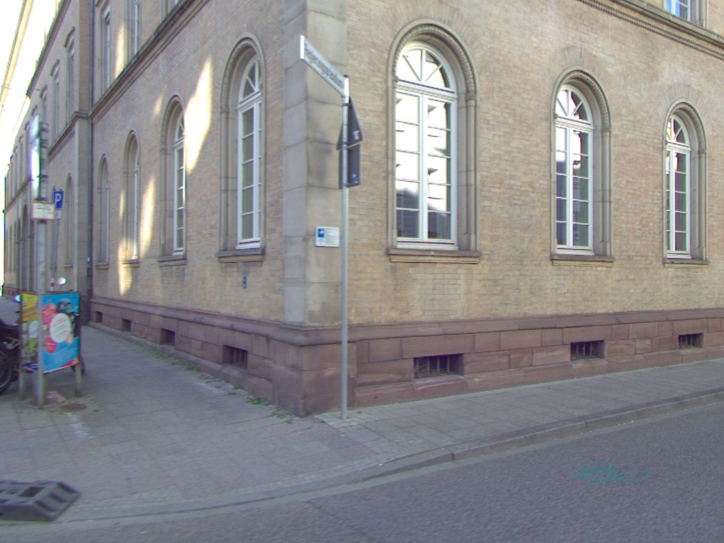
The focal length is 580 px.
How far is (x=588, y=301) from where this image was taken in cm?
940

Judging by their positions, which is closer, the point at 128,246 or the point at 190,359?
the point at 190,359

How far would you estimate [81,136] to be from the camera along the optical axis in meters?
16.3

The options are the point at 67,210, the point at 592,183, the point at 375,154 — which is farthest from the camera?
the point at 67,210

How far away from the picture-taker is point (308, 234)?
249 inches

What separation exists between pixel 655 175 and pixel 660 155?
35 cm

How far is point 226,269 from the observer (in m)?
8.19

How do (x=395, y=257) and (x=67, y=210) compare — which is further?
(x=67, y=210)

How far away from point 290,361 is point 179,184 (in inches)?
201

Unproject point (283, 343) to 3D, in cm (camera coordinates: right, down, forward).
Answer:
(-88, 76, 642)

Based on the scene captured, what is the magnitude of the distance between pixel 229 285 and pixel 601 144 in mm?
6336

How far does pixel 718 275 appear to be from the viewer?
469 inches

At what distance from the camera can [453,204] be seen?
8014 millimetres

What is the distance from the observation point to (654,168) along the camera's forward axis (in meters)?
10.6

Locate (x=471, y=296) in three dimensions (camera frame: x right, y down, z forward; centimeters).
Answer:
(146, 32, 792)

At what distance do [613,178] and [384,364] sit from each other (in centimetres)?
542

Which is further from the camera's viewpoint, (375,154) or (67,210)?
(67,210)

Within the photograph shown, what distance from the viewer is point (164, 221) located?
10.9m

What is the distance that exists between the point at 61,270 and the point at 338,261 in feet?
51.0

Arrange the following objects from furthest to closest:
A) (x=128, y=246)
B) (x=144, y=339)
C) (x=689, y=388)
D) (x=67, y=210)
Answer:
(x=67, y=210)
(x=128, y=246)
(x=144, y=339)
(x=689, y=388)

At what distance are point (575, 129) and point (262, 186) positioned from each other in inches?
225

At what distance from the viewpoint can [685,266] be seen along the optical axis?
36.5 feet

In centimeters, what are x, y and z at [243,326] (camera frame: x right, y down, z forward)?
(-152, 67, 739)
